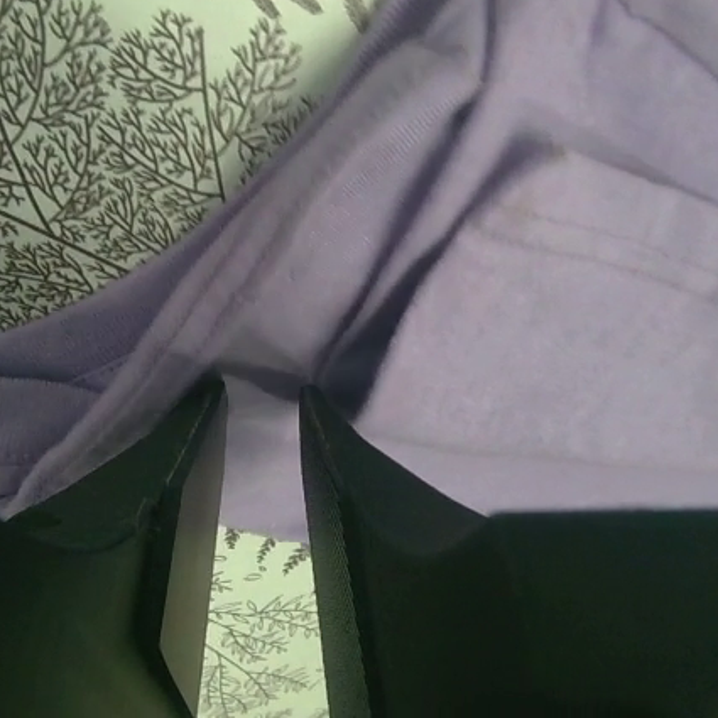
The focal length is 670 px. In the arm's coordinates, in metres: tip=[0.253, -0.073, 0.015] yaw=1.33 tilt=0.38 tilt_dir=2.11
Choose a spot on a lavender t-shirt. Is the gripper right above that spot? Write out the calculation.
Lavender t-shirt: pixel (546, 245)
Where the gripper would land: (253, 392)
Error right in the picture: about 0.063 m
Error up in the picture: about 0.032 m
Picture right, in the arm's axes = (cos(yaw), sin(yaw)) = (cos(1.33), sin(1.33)) = (0.238, 0.971)
Picture up, in the arm's axes = (-sin(yaw), cos(yaw)) = (-0.971, 0.238)
Move = error right * picture right + error up * picture up = 0.063 * (0.238, 0.971) + 0.032 * (-0.971, 0.238) = (-0.016, 0.069) m
Target = tip + move = (0.253, -0.073) + (-0.016, 0.069) = (0.237, -0.004) m
Length of the move = sqrt((-0.016)^2 + 0.069^2) = 0.071 m
Lined up (within 0.02 m)? 0.071 >= 0.02, so no
